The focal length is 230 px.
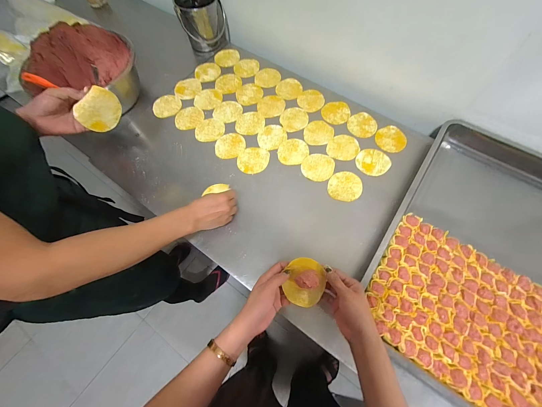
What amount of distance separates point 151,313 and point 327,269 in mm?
1171

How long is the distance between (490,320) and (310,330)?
337 mm

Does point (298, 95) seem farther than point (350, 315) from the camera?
Yes

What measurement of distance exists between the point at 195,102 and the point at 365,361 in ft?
2.417

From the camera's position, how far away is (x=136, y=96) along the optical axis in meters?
0.700

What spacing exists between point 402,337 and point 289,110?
613 millimetres

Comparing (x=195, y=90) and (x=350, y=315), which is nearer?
(x=350, y=315)

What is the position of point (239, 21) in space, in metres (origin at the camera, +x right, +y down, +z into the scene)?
(-0.108, -0.618, 0.787)

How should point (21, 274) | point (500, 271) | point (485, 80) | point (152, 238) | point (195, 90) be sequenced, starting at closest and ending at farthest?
point (21, 274), point (152, 238), point (500, 271), point (485, 80), point (195, 90)

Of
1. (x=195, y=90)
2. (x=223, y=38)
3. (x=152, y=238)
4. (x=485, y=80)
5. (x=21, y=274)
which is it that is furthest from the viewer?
(x=223, y=38)

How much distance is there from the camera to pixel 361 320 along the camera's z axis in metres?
0.343

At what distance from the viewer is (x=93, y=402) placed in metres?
1.081

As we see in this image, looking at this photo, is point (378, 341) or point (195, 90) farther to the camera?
point (195, 90)

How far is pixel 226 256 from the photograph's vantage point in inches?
20.63

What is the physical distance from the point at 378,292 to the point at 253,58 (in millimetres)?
777

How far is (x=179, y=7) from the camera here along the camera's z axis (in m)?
0.673

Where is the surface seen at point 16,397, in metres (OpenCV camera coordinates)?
(-1.248, 0.952, 1.137)

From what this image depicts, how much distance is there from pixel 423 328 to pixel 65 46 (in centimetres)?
98.9

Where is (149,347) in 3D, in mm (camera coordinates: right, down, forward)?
(-616, 729, 1175)

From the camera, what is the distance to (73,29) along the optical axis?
1.817ft

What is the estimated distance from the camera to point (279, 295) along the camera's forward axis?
422mm

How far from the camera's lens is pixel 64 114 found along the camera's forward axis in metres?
0.441

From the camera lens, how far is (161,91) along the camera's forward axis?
0.809 m
